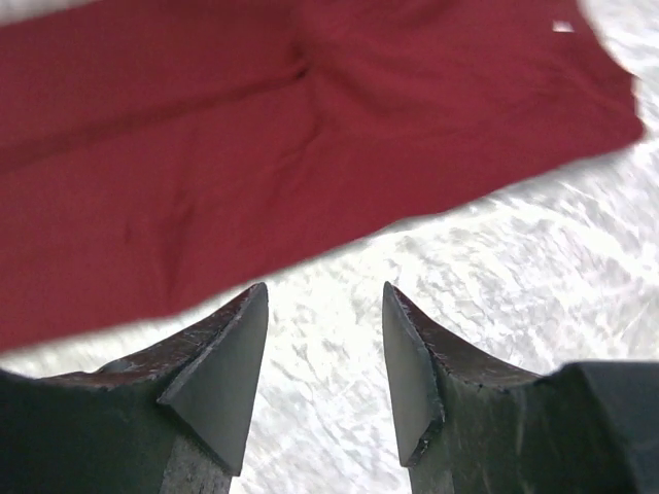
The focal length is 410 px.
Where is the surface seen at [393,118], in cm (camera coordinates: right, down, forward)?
(4.7, -10.6, 33.9)

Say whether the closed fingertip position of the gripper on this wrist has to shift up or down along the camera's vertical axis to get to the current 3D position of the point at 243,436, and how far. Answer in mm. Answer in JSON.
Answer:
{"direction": "down", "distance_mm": 36}

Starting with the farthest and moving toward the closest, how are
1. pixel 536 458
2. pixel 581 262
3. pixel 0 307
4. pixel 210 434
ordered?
pixel 581 262 > pixel 0 307 > pixel 210 434 > pixel 536 458

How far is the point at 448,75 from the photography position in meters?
0.347

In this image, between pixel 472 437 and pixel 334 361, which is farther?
pixel 334 361

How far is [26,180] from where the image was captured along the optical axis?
315 mm

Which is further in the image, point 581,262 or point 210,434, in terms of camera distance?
point 581,262

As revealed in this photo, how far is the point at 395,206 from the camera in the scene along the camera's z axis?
334 mm

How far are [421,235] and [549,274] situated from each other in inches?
4.57

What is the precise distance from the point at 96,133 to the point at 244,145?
119 mm

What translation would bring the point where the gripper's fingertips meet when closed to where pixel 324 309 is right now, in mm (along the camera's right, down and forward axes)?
(-5, 33, 177)

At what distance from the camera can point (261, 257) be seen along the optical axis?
12.72 inches

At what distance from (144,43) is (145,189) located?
123mm

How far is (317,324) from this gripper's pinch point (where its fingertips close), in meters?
0.182

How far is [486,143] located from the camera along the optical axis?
0.343m

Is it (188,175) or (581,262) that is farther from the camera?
(581,262)

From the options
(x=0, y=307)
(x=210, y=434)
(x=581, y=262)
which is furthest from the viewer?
(x=581, y=262)

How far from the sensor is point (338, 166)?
33.3 cm

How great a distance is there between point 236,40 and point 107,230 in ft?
0.614

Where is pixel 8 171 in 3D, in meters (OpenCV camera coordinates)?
(-0.259, -0.058, 0.315)

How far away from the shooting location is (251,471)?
0.311m

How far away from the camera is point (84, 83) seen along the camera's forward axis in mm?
325

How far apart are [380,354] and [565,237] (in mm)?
190

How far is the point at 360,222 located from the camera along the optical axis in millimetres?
331

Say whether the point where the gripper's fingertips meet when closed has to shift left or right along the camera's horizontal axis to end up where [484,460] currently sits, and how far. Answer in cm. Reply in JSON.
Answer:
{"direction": "right", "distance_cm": 2.5}

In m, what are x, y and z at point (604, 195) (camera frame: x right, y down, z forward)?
(0.237, -0.044, 0.355)

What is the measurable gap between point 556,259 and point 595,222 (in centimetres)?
5.0
